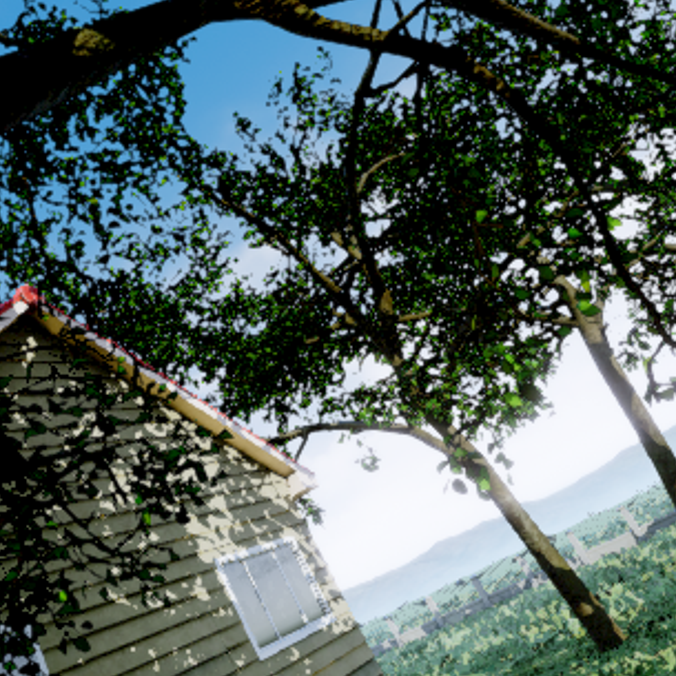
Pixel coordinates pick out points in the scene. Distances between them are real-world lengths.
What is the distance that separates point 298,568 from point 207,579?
2095mm

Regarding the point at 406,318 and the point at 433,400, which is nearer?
the point at 433,400

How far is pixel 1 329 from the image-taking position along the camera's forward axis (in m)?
8.17

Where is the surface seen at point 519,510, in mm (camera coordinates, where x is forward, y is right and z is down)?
(22511, 5233, 5312)

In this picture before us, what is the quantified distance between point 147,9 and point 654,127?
22856 millimetres

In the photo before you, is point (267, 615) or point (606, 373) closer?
point (267, 615)

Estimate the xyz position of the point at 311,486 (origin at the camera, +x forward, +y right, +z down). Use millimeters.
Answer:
(11654, -527, 2470)

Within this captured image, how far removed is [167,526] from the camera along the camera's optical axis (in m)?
8.84

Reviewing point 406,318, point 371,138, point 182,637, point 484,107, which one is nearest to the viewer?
point 182,637

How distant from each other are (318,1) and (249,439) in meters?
8.52

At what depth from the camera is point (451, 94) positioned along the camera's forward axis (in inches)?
958

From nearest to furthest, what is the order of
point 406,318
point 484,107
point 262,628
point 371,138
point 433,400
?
point 262,628 < point 433,400 < point 371,138 < point 484,107 < point 406,318

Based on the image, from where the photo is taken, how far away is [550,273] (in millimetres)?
4453

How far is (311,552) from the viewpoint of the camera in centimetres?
1101

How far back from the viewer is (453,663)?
31.4 meters

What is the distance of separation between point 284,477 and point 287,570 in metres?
1.74

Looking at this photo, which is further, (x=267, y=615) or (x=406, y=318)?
(x=406, y=318)

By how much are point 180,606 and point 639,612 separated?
19.5 metres

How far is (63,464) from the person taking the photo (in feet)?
26.4

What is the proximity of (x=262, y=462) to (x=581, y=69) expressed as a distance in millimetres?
8028

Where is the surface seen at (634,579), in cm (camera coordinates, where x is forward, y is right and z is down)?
(2814, 1061, 906)

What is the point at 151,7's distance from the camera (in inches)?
101

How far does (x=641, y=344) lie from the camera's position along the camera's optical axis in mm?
36655
